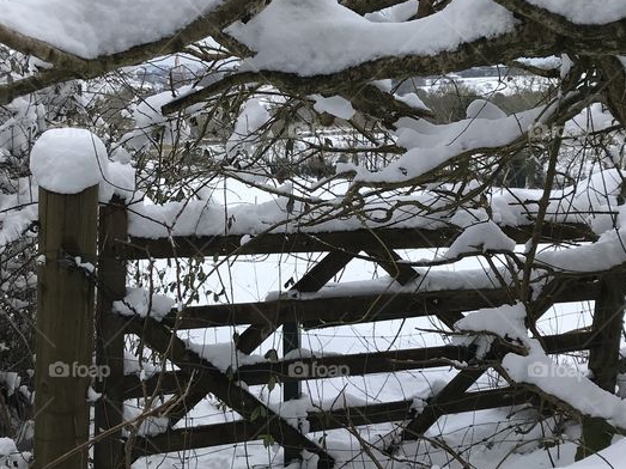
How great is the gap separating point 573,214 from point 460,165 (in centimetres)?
134

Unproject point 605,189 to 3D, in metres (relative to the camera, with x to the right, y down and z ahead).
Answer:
(1.58, -0.24, 4.15)

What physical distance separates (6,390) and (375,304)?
2.04 meters

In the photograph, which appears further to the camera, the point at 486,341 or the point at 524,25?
the point at 486,341

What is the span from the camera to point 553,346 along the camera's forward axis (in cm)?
399

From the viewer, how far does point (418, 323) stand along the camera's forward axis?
231 inches

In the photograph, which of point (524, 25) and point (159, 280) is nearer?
point (524, 25)

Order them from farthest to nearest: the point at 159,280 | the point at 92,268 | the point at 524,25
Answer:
1. the point at 159,280
2. the point at 92,268
3. the point at 524,25

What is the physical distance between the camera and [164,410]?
2.05m

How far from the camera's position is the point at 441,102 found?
4511 mm

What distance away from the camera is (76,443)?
3.29m

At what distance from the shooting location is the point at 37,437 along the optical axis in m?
3.28

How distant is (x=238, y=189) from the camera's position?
764 centimetres

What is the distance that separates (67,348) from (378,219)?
1535mm

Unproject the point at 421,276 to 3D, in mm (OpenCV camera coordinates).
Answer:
(531, 206, 3743)

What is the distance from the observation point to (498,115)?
3167 mm

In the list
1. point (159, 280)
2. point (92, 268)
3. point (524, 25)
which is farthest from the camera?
point (159, 280)

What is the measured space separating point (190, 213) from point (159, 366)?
73cm

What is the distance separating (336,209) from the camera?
11.9 feet

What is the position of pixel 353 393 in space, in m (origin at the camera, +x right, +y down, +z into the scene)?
(0.22, 0.86, 4.20)

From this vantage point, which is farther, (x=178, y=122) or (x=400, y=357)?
(x=400, y=357)

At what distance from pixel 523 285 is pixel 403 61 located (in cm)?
139

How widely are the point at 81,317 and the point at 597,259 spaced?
2301 millimetres
